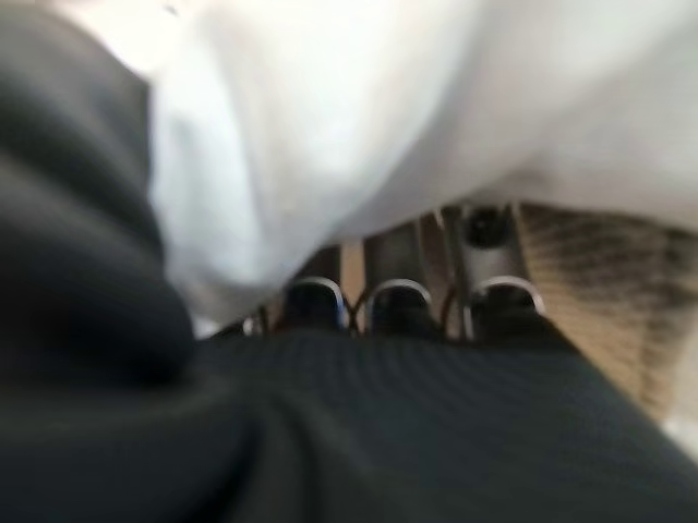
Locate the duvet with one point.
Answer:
[359,97]

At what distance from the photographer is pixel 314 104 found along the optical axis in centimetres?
7.1

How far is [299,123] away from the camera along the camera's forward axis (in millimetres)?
72

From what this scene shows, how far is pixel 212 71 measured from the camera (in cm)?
7.2

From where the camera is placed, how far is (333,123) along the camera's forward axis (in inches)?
2.79
